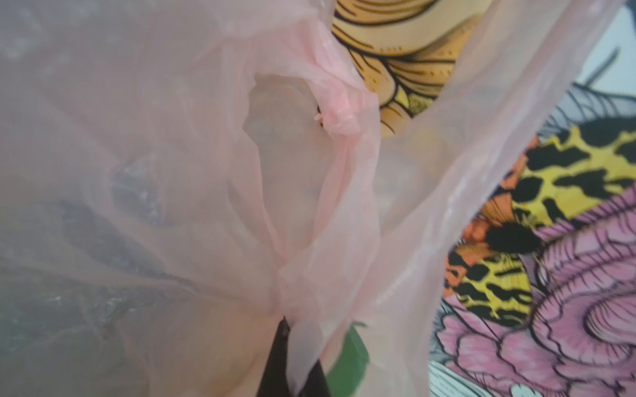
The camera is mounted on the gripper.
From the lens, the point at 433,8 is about 126 mm away.
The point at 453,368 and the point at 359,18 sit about 293 mm from each other.
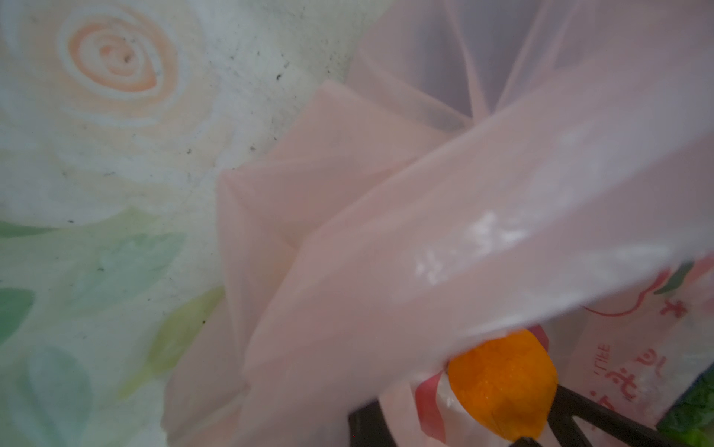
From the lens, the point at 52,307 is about 88 mm away.
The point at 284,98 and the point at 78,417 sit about 141 mm from each other.
